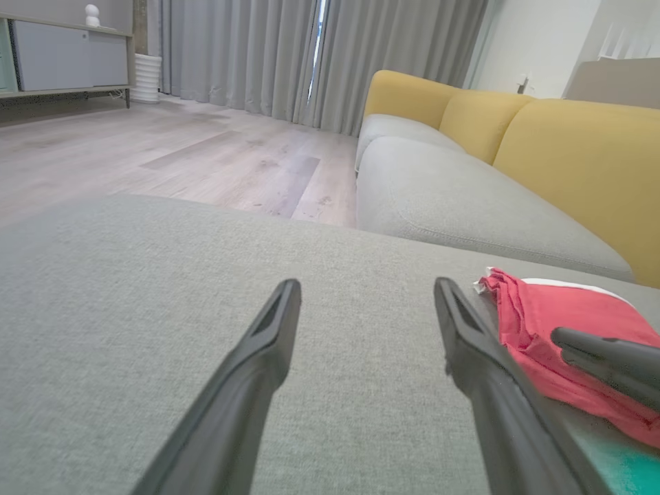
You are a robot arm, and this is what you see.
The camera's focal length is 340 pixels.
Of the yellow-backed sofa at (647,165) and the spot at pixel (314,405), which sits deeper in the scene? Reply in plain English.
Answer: The yellow-backed sofa at (647,165), it's more distant.
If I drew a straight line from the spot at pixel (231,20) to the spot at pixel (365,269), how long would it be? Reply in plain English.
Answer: Best guess: 377.4 cm.
